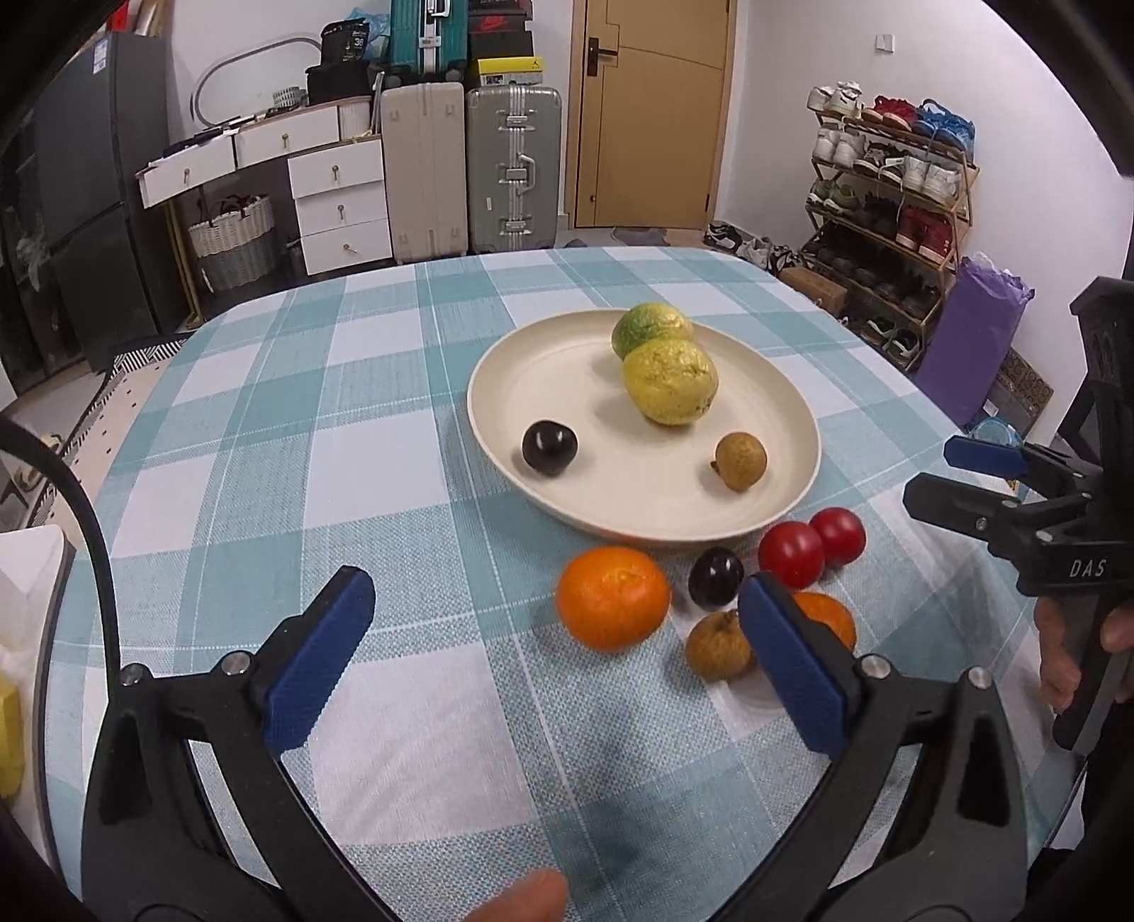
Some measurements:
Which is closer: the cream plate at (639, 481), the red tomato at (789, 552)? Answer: the red tomato
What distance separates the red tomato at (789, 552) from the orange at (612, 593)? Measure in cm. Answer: 8 centimetres
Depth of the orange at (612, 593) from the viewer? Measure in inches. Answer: 6 inches
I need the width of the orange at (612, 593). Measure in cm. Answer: 4 centimetres
